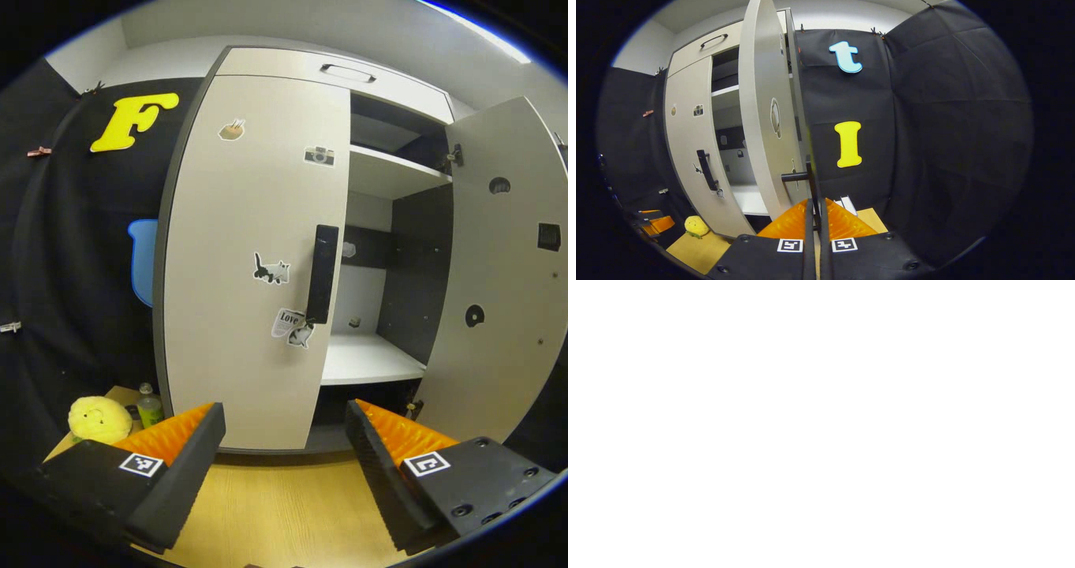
How far is the door at <763, 125> from where the picture was taken? [m]
=> 0.110 m.
Find the depth of pixel <862, 182>. [m]
=> 0.822 m.
Calculate the distance from pixel <920, 148> to the door at <763, 125>. [m]
=> 0.831 m.
If I'm looking through this camera, how far away is pixel <704, 116>? [m]
=> 0.320 m.
